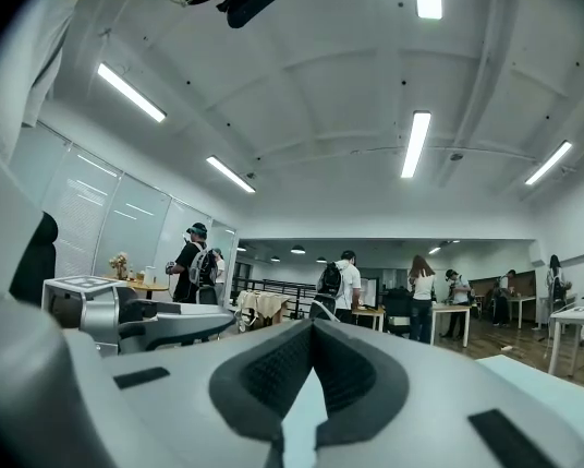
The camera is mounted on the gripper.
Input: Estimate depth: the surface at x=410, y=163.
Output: Roughly 179.7 centimetres from the viewpoint.
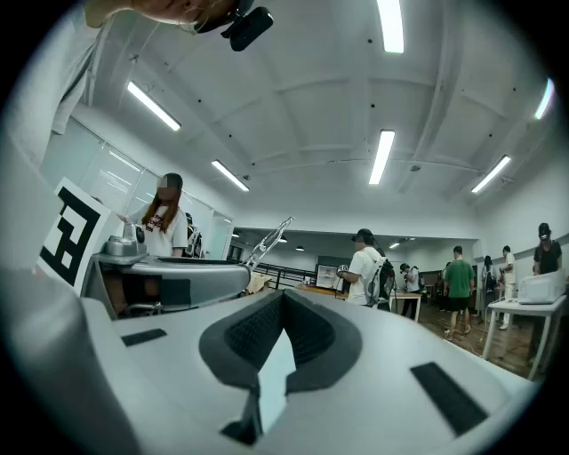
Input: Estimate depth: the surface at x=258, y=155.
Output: Roughly 336.2 centimetres from the viewpoint.
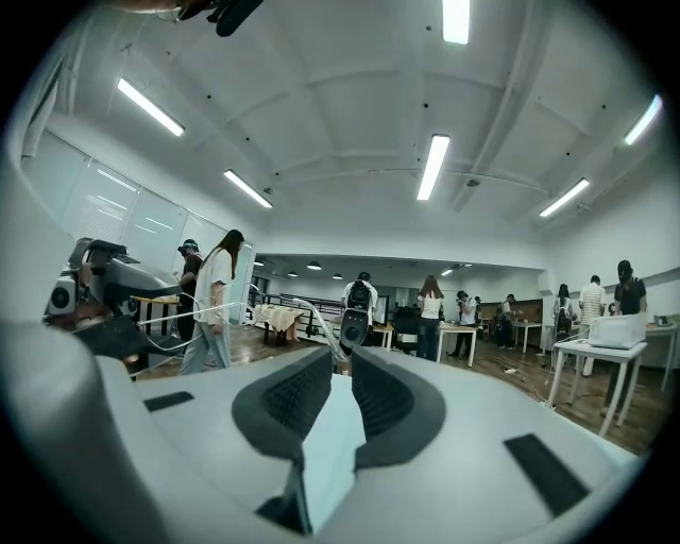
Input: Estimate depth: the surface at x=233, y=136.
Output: Roughly 220.4 centimetres from the viewpoint.
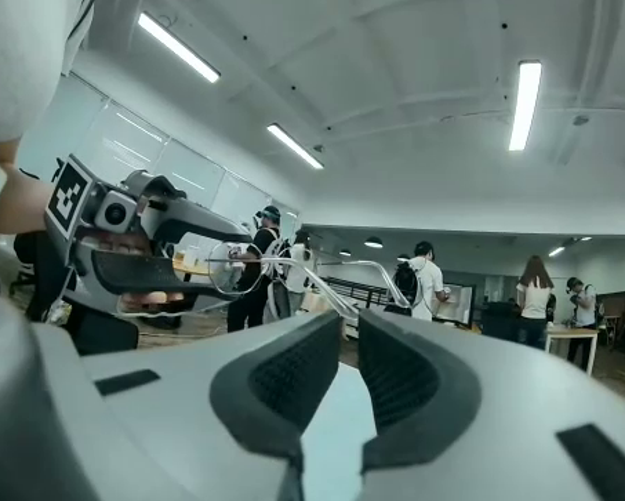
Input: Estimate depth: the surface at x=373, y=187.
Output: Roughly 402.6 centimetres from the viewpoint.
